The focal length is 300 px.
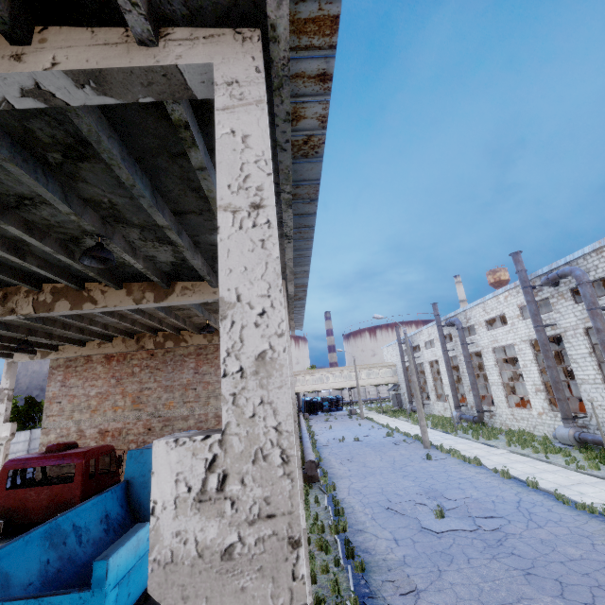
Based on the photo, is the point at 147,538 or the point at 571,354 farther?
the point at 571,354

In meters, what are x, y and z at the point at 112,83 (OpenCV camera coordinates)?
(-1.55, -1.79, 2.47)

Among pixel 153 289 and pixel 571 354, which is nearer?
pixel 153 289

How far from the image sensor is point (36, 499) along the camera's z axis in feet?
33.0

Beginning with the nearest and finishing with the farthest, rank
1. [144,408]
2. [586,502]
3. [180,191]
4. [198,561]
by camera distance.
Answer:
[198,561] < [180,191] < [586,502] < [144,408]

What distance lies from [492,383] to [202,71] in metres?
32.2

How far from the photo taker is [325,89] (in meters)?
3.12

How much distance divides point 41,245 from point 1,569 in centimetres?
555

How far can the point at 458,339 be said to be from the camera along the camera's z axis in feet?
106

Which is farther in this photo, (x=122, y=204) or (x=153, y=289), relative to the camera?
(x=153, y=289)

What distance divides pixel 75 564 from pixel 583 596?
1108 cm

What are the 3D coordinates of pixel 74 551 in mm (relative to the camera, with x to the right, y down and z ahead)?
(-4873, 5317, 6457)

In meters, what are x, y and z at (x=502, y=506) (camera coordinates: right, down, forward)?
(7.68, 7.83, 11.62)

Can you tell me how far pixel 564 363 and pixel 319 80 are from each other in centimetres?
5219

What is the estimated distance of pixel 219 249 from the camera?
1949 mm

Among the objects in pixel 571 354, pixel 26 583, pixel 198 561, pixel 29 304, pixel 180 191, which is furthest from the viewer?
pixel 571 354

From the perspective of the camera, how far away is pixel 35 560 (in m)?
5.66

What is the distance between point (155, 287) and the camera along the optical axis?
320 inches

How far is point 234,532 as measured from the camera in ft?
5.00

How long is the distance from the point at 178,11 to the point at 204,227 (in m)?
3.45

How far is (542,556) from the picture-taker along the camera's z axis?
328 inches

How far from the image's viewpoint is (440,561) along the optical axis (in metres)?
8.55

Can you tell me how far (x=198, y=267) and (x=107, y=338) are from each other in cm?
1045
